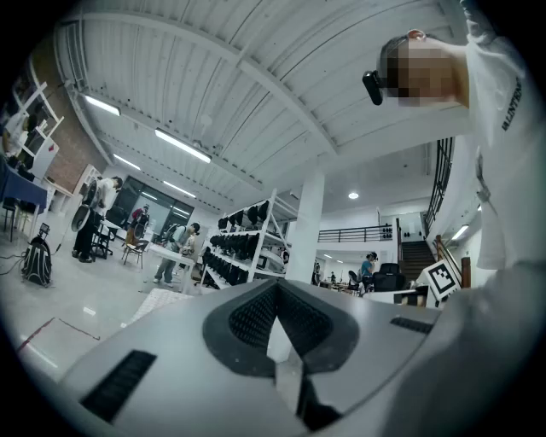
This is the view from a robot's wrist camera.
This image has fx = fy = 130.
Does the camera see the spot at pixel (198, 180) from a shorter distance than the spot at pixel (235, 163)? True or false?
false
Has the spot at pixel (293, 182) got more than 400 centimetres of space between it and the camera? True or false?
false
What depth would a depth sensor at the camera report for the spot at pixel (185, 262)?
191 centimetres
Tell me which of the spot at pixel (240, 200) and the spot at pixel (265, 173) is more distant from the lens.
the spot at pixel (240, 200)
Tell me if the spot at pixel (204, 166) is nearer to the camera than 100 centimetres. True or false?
false
